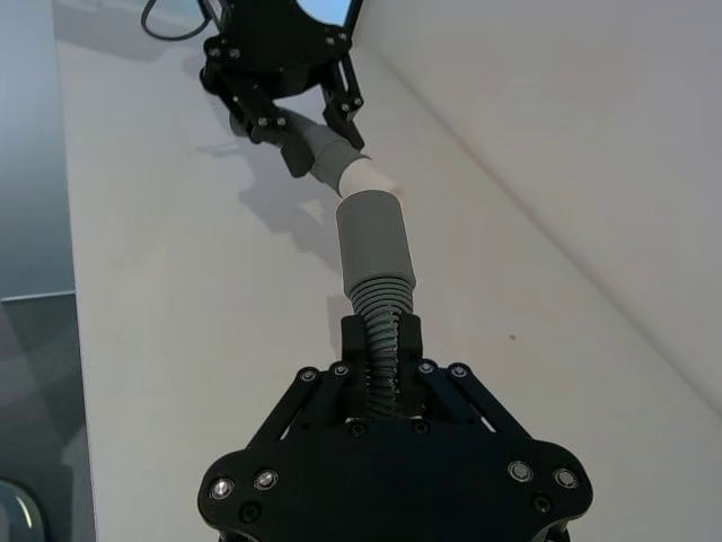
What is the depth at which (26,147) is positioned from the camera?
771mm

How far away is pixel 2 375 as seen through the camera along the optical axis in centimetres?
90.7

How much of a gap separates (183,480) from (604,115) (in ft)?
1.463

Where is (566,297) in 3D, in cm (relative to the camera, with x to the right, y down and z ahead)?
(19.2, 2.5, 41.6)

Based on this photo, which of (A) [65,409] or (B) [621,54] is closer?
(B) [621,54]

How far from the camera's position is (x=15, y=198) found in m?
0.839

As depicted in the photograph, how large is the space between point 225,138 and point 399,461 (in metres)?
0.408

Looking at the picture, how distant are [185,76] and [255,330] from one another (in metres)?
0.357

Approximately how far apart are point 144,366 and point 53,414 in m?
0.821

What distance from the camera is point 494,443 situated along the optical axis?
109 millimetres

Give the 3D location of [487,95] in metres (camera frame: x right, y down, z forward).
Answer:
(0.151, -0.213, 0.535)

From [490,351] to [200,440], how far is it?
0.718 feet

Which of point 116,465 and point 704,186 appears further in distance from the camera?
point 704,186

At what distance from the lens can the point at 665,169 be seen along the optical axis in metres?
0.374

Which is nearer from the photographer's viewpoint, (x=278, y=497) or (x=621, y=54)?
(x=278, y=497)

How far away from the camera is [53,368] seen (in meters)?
0.937

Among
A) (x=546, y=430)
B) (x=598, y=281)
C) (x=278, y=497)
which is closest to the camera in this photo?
(x=278, y=497)

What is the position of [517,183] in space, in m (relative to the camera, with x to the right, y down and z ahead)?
(0.181, -0.103, 0.520)

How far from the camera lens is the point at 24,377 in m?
0.913

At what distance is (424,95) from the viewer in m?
0.647

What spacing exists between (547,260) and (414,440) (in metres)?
0.390

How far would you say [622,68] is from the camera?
38.8cm

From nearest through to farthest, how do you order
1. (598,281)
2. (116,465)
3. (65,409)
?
(116,465) < (598,281) < (65,409)
